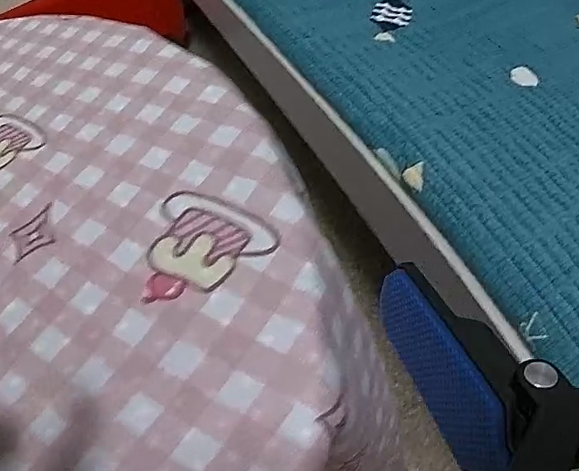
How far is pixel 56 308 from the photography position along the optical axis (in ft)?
0.62

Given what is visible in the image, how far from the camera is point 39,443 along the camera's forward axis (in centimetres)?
15.6

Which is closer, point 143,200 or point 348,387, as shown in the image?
point 348,387

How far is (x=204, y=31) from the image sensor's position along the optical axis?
1346mm

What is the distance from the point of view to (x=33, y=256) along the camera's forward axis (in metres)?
0.20

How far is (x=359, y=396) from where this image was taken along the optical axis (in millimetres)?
182

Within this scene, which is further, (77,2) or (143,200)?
(77,2)

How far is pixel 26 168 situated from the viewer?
239mm

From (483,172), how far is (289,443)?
477mm

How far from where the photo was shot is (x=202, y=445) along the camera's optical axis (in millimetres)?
155

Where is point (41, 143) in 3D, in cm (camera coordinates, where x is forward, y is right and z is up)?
(24.9, -13.4, 4.7)

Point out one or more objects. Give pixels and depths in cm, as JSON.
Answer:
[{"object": "teal bed", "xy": [545, 101], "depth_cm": 60.5}]

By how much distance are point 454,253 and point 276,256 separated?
383 millimetres

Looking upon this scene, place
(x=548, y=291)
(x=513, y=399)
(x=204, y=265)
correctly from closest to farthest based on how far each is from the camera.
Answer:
(x=513, y=399)
(x=204, y=265)
(x=548, y=291)

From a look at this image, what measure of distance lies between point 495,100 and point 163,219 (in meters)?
0.55

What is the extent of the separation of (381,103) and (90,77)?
0.44 metres

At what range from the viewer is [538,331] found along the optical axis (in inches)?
17.51

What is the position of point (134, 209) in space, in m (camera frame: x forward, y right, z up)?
(0.217, -0.068, 0.011)
